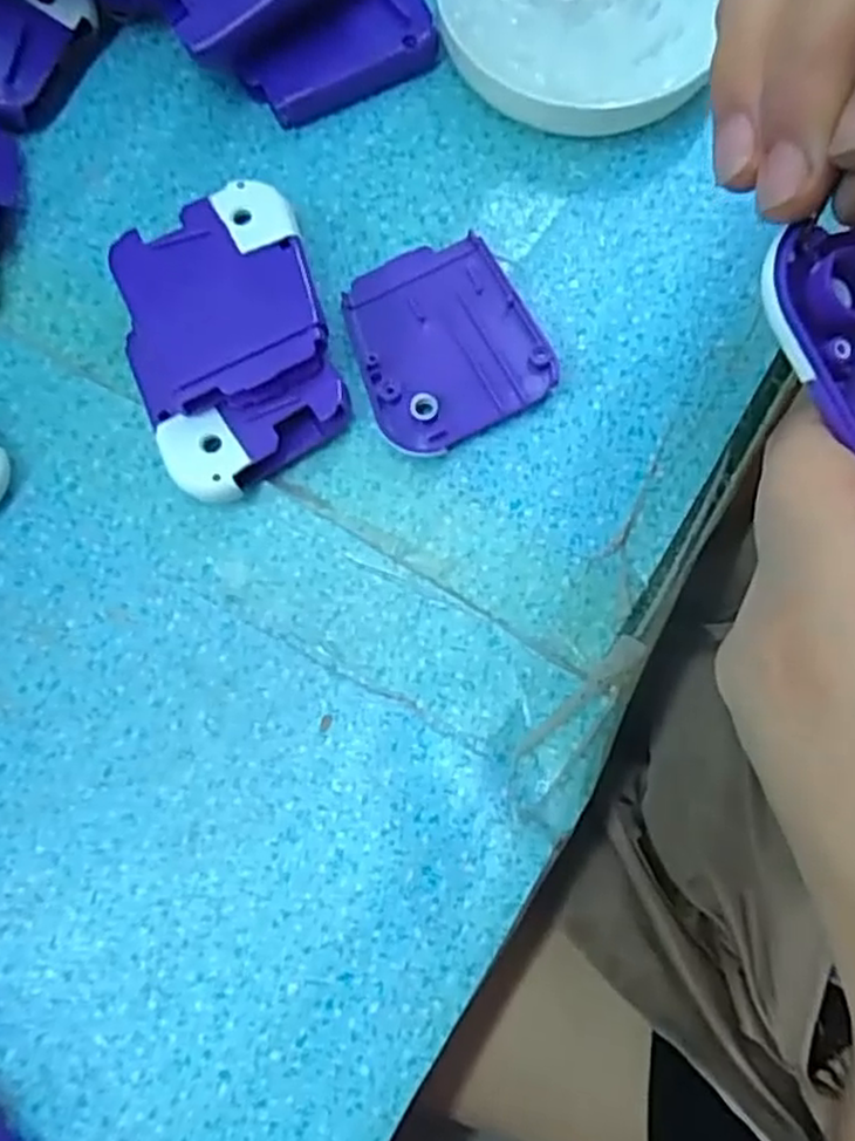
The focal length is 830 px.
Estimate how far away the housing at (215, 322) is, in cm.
23.2
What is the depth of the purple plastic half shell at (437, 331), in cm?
24.0
